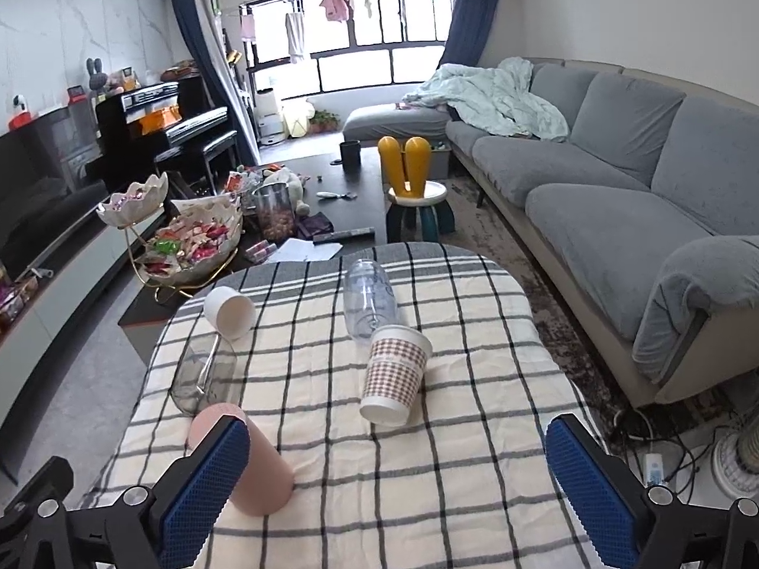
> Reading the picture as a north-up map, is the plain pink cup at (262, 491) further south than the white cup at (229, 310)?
yes
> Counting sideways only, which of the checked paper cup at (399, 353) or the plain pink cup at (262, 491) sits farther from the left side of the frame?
the checked paper cup
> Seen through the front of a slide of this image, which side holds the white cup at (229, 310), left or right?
left
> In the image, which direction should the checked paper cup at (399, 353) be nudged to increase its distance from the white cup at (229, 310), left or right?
right
